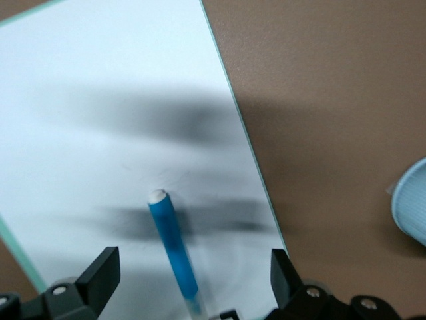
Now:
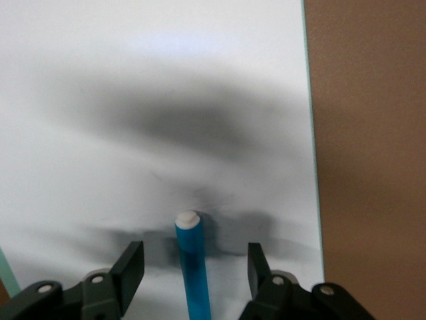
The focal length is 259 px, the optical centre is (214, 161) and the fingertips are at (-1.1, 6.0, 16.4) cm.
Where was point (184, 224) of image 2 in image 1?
[154, 199]
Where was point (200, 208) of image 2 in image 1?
[166, 186]
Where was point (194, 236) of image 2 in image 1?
[163, 207]
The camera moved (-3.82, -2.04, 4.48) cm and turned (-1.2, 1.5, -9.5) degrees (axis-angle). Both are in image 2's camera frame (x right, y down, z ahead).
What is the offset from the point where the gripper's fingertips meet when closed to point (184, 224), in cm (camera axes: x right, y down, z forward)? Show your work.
In image 1: (154, 199)
Lens distortion: small
Without the rotation = (154, 199) rotated by (1.2, -1.5, 9.5) degrees = (142, 183)
Disparity in x = 142 − 184 = -42 px
Pixels from centre = 142 − 214 = -72 px
Depth = (focal length × move right − pixels from centre × move ahead) ÷ disparity = (259 × (-3.82) − (-72) × 4.48) ÷ (-42) = (-989.38 − (-322.56)) ÷ (-42) = -666.82 ÷ (-42) = 15.9 cm
Right of the camera = (x − centre x) × depth ÷ focal length = (184 − 214) × 15.9 ÷ 259 = -1.8 cm
Down from the camera = (y − centre y) × depth ÷ focal length = (224 − 161) × 15.9 ÷ 259 = 3.9 cm
From the fingertips = (right, down, depth) − fingertips = (-1.8, 3.9, 15.9) − (-1.1, 6.0, 16.4) = (-0.7, -2.1, -0.5) cm
Between the fingers? no
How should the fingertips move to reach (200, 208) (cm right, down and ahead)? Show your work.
In image 1: (166, 186)
Lens distortion: small
Without the rotation = (166, 186) rotated by (1.2, -1.5, 9.5) degrees = (156, 172)
Disparity in x = 156 − 200 = -44 px
Pixels from centre = 156 − 214 = -58 px
Depth = (focal length × move right − pixels from centre × move ahead) ÷ disparity = (259 × (-3.82) − (-58) × 4.48) ÷ (-44) = (-989.38 − (-259.84)) ÷ (-44) = -729.54 ÷ (-44) = 16.6 cm
Right of the camera = (x − centre x) × depth ÷ focal length = (200 − 214) × 16.6 ÷ 259 = -0.9 cm
Down from the camera = (y − centre y) × depth ÷ focal length = (208 − 161) × 16.6 ÷ 259 = 3.0 cm
From the fingertips = (right, down, depth) − fingertips = (-0.9, 3.0, 16.6) − (-1.1, 6.0, 16.4) = (0.2, -3.0, 0.2) cm
Between the fingers? no
